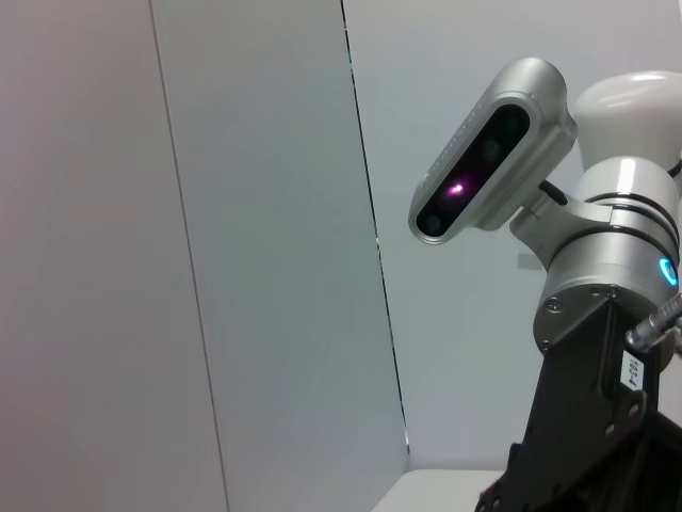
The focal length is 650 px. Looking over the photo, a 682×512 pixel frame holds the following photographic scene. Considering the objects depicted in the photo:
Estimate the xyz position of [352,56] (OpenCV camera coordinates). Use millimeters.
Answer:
(24, -268, 862)

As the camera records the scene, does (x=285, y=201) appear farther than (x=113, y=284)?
Yes

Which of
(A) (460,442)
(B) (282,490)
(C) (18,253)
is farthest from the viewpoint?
(A) (460,442)

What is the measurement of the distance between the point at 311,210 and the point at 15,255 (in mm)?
383

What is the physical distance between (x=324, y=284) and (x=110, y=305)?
1.062 ft

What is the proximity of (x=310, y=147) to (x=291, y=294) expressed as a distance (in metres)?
0.18

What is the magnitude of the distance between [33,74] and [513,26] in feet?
1.86

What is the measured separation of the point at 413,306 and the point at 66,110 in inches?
21.80

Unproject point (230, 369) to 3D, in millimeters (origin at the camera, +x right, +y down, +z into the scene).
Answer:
(-90, 97, 567)

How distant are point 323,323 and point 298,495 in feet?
0.60

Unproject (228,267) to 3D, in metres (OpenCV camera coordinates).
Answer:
(-0.094, 0.008, 0.581)

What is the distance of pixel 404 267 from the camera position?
2.885 feet

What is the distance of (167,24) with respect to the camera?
1.782ft

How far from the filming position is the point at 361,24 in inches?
33.22

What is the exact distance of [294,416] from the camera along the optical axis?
65.4cm

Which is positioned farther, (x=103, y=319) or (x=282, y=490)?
(x=282, y=490)

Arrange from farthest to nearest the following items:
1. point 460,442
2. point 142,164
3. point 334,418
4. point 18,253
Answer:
1. point 460,442
2. point 334,418
3. point 142,164
4. point 18,253

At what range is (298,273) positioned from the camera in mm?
692

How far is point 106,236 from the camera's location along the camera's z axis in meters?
0.46

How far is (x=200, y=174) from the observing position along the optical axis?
558mm

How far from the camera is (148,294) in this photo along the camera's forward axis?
48.6 centimetres

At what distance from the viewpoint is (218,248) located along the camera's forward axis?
57.1cm

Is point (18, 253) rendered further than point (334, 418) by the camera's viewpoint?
No
